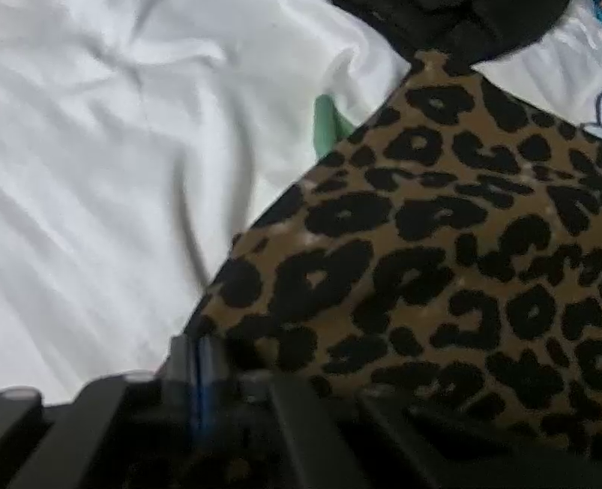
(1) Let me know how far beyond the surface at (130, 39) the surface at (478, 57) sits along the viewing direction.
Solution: In this image, the surface at (478, 57) is behind the surface at (130, 39) by roughly 45 millimeters.
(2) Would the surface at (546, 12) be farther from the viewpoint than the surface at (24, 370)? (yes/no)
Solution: yes
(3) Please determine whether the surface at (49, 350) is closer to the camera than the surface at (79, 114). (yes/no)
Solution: yes
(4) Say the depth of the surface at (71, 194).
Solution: Relative to the camera, the surface at (71, 194) sits at a depth of 193 millimeters.
